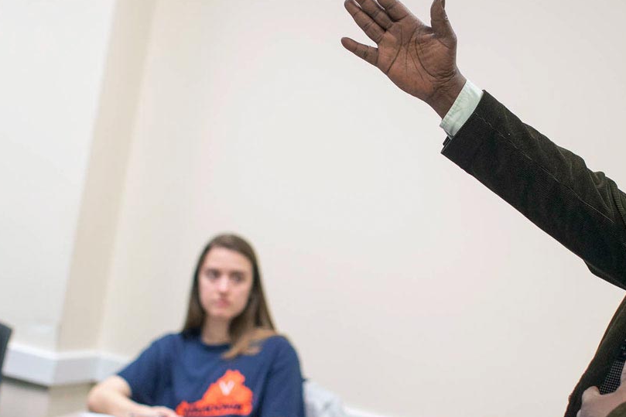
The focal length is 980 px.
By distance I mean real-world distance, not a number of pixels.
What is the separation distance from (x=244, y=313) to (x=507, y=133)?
2067mm

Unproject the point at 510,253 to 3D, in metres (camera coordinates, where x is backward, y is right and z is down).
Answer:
(-3.39, 0.69, 0.16)

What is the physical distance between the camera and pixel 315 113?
3788mm

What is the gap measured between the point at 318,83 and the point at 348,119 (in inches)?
7.8

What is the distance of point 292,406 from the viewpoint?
3.10m

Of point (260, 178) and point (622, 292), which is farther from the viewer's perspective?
point (260, 178)

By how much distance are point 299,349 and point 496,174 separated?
240cm

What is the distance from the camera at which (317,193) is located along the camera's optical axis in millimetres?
3741

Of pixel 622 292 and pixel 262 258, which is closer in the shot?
pixel 622 292

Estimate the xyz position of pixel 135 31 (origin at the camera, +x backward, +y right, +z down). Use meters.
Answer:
(-3.98, -0.70, -0.70)

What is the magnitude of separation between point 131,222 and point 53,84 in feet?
2.01

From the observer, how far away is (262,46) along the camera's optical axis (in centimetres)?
392

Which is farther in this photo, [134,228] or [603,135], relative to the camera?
[134,228]

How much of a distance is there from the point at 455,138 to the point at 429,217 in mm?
2141

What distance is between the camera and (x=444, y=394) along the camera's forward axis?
3426 mm

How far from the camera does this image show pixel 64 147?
382 cm

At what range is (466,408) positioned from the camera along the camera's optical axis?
338 centimetres

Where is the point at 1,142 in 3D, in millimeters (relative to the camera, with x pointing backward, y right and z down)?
(-3911, -1201, -251)

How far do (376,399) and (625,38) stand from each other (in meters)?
1.54

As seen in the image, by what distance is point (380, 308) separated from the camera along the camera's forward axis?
3579mm

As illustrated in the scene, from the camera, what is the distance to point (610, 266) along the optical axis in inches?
58.4
